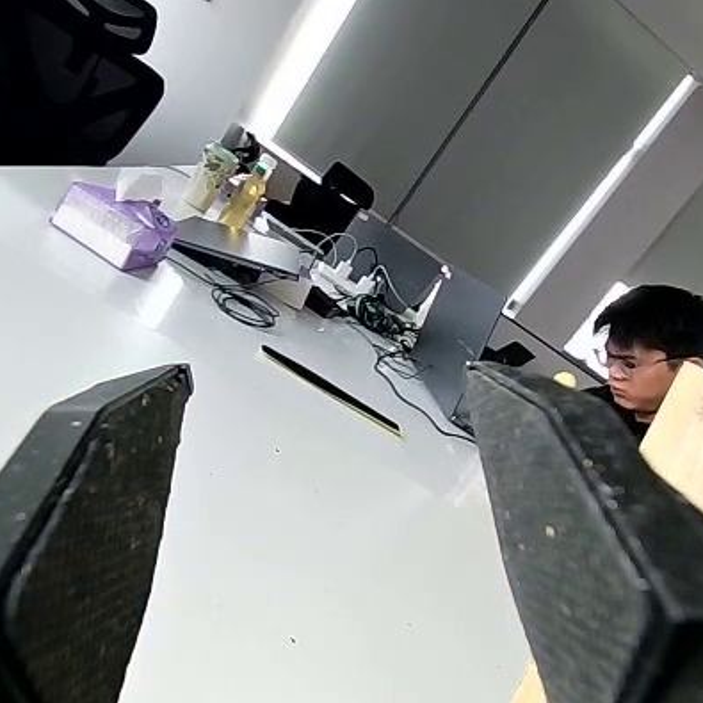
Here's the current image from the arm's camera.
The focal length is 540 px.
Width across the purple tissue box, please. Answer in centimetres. Approx. 6.7 cm.
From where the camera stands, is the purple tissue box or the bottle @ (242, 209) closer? The purple tissue box.
